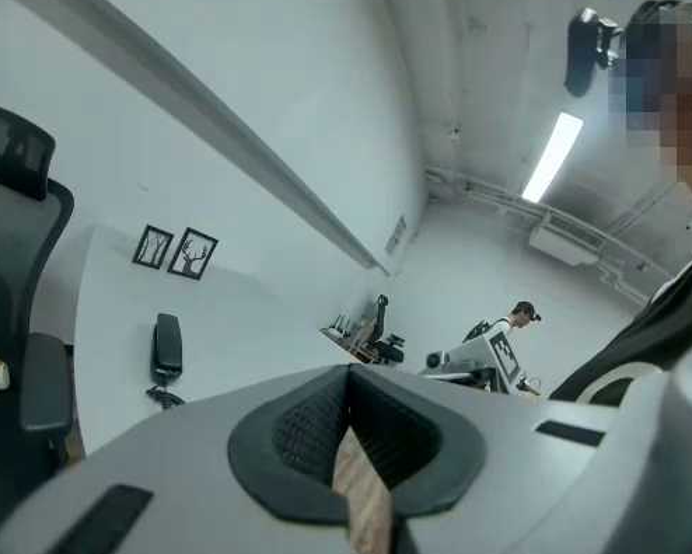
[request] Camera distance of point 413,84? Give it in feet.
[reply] The camera is 5.0 ft from point 413,84.
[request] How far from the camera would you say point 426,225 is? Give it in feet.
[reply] Roughly 11.0 ft from the viewpoint.
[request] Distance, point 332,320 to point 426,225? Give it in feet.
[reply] Estimated: 7.2 ft.
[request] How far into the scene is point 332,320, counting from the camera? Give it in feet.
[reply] It's roughly 8.8 ft from the lens.
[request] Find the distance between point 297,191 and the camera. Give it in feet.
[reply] I'd estimate 4.4 ft.
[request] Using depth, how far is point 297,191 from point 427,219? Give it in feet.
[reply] Best guess: 8.8 ft.
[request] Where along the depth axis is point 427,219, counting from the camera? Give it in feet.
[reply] I'd say 11.0 ft.
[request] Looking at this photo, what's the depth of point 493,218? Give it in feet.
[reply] 9.6 ft.
